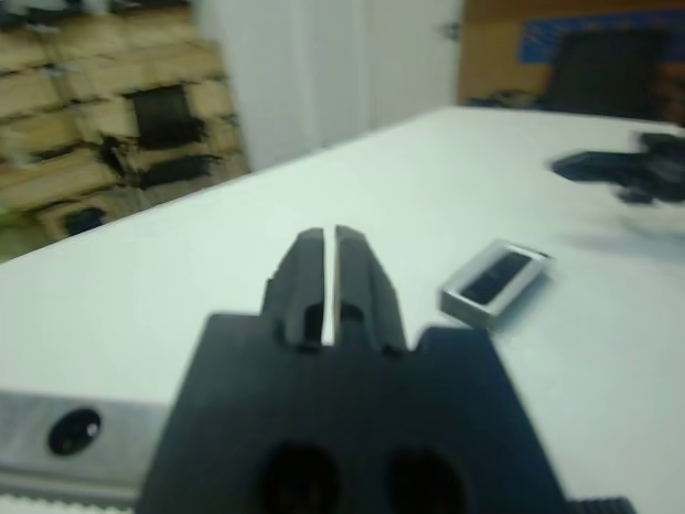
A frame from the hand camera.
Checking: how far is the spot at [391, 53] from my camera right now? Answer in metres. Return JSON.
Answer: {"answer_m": 3.03}
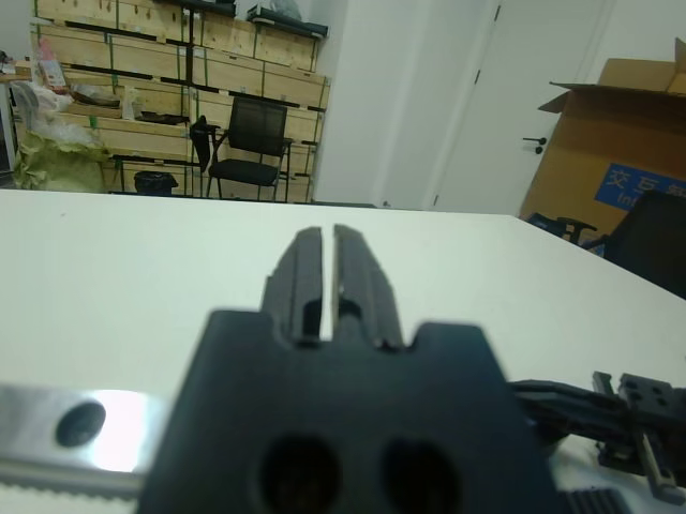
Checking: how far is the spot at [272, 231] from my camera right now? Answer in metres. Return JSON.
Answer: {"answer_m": 0.57}
